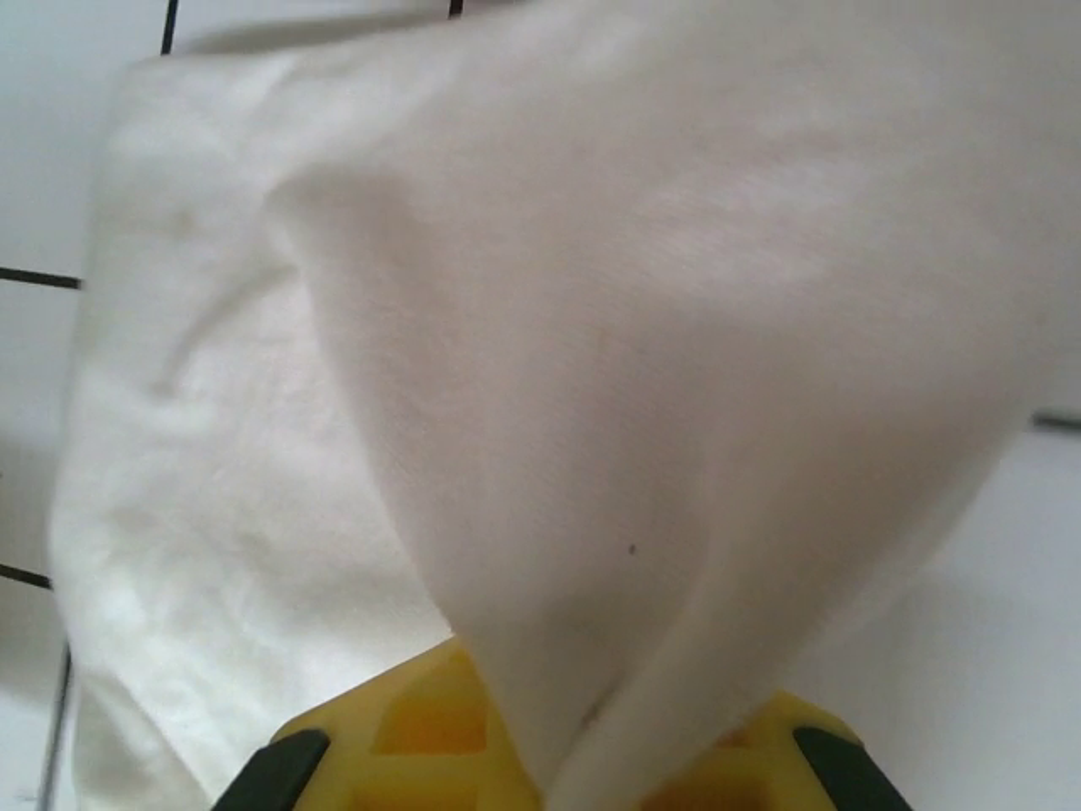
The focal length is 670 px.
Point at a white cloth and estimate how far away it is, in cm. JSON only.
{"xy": [629, 313], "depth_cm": 16.7}
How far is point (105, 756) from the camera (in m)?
0.203
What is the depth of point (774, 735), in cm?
6.1
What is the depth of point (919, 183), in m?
0.156
